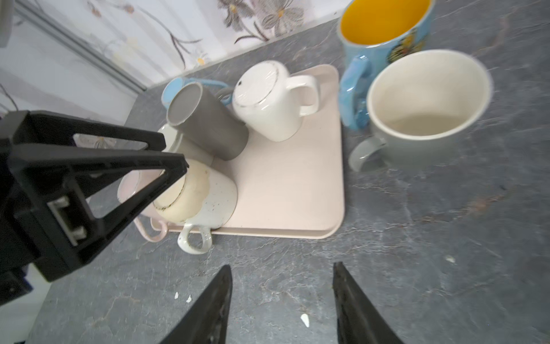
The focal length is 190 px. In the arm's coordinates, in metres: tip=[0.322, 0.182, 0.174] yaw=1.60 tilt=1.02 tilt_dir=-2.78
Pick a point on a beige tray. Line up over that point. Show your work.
Beige tray: pixel (287, 176)
Going straight down, the gripper lands at: (345, 272)
Error right in the picture ~ -0.066 m
Error up in the picture ~ 0.124 m
Picture right, in the arm's axes = (cos(yaw), sin(yaw)) = (cos(1.60), sin(1.60)) = (-0.029, 1.000)
Picture up, in the arm's axes = (-sin(yaw), cos(yaw)) = (-1.000, -0.029)
Move = error right * picture right + error up * picture up = -0.066 * (-0.029, 1.000) + 0.124 * (-1.000, -0.029) = (-0.122, -0.070) m
New position = tip + move = (0.322, 0.182) + (-0.122, -0.070) = (0.200, 0.112) m
Distance to move = sqrt((-0.122)**2 + (-0.070)**2) = 0.141 m
Already lined up (within 0.02 m)? 0.141 >= 0.02, so no
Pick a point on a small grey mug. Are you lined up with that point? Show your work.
Small grey mug: pixel (197, 113)
Going straight down, the gripper lands at: (345, 272)
Error right in the picture ~ -0.155 m
Error up in the picture ~ 0.190 m
Picture right, in the arm's axes = (cos(yaw), sin(yaw)) = (cos(1.60), sin(1.60)) = (-0.029, 1.000)
Picture up, in the arm's axes = (-sin(yaw), cos(yaw)) = (-1.000, -0.029)
Move = error right * picture right + error up * picture up = -0.155 * (-0.029, 1.000) + 0.190 * (-1.000, -0.029) = (-0.186, -0.161) m
New position = tip + move = (0.322, 0.182) + (-0.186, -0.161) = (0.136, 0.021) m
Distance to move = sqrt((-0.186)**2 + (-0.161)**2) = 0.246 m
Lined up (within 0.02 m)? 0.246 >= 0.02, so no
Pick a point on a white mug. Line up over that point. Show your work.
White mug: pixel (268, 108)
Going straight down, the gripper lands at: (345, 272)
Error right in the picture ~ -0.055 m
Error up in the picture ~ 0.182 m
Picture right, in the arm's axes = (cos(yaw), sin(yaw)) = (cos(1.60), sin(1.60)) = (-0.029, 1.000)
Picture up, in the arm's axes = (-sin(yaw), cos(yaw)) = (-1.000, -0.029)
Move = error right * picture right + error up * picture up = -0.055 * (-0.029, 1.000) + 0.182 * (-1.000, -0.029) = (-0.180, -0.060) m
New position = tip + move = (0.322, 0.182) + (-0.180, -0.060) = (0.142, 0.122) m
Distance to move = sqrt((-0.180)**2 + (-0.060)**2) = 0.190 m
Already lined up (within 0.02 m)? 0.190 >= 0.02, so no
